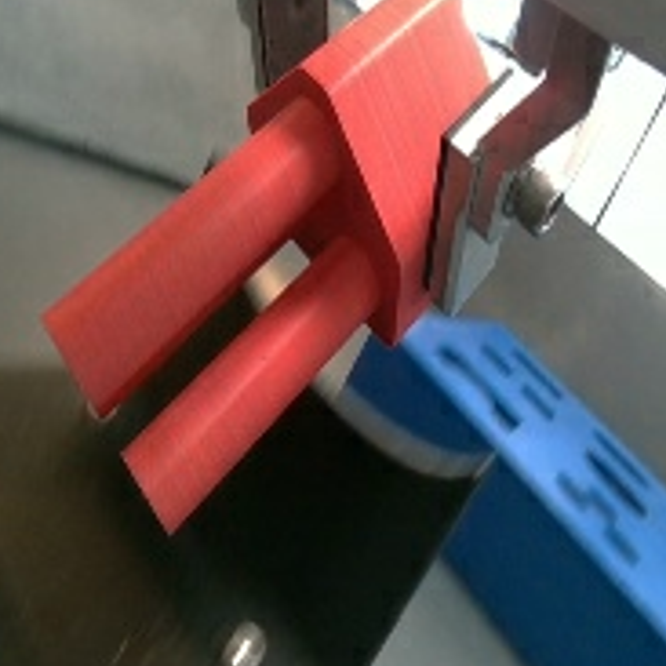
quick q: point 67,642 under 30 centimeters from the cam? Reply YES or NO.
YES

